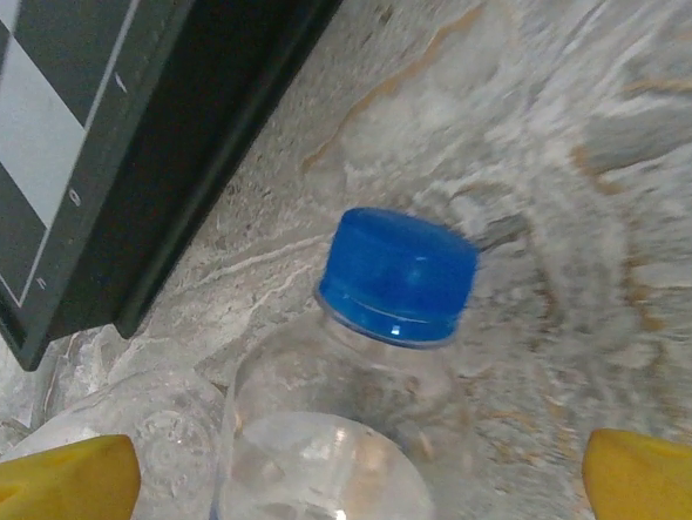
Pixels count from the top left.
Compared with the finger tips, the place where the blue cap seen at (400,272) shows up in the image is higher.
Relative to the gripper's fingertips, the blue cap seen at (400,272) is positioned 0.007 m to the right, 0.038 m up and 0.005 m forward.
